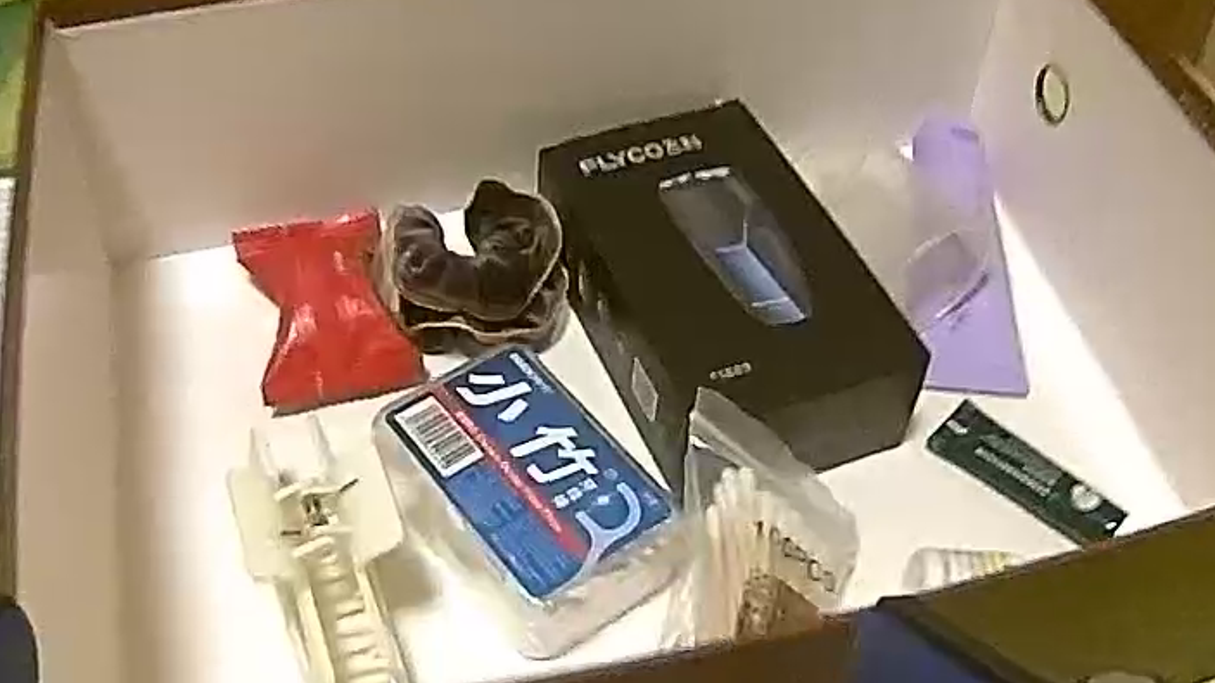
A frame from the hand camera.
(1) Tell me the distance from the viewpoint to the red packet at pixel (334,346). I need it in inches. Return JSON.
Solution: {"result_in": 16.2}
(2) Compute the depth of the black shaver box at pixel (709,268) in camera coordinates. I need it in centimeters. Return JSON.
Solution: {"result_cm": 39.4}
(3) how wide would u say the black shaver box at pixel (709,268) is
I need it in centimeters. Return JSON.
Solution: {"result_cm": 8.8}
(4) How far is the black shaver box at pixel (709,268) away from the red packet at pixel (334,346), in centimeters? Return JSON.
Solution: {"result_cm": 12.0}
